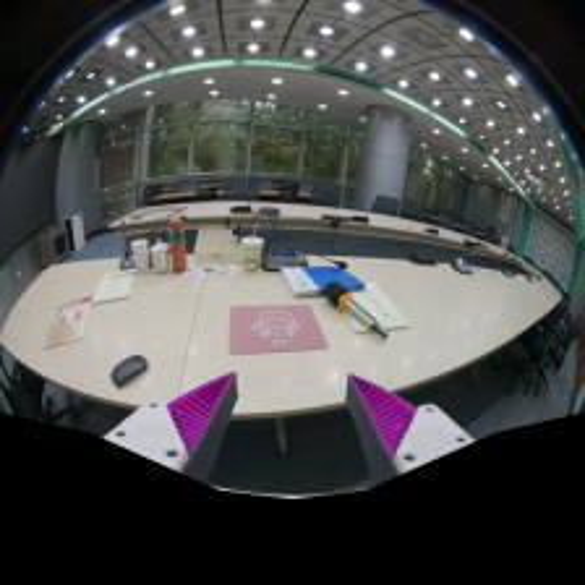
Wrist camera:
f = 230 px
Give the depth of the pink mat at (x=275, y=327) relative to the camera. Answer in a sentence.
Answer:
The pink mat at (x=275, y=327) appears at a camera distance of 64.5 cm.
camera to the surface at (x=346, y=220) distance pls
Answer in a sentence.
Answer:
The estimated depth of the surface at (x=346, y=220) from the camera is 216.4 cm.
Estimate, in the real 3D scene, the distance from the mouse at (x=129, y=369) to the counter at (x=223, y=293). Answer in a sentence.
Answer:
The straight-line distance between the mouse at (x=129, y=369) and the counter at (x=223, y=293) is 43.3 cm.
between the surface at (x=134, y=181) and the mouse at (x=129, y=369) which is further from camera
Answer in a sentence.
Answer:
Looking at the surface at (x=134, y=181) and the mouse at (x=129, y=369), the one further back is the surface at (x=134, y=181).
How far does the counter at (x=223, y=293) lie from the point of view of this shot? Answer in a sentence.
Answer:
The counter at (x=223, y=293) has a depth from the camera of 77.4 cm.
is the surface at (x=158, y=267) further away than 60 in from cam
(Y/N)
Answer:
N
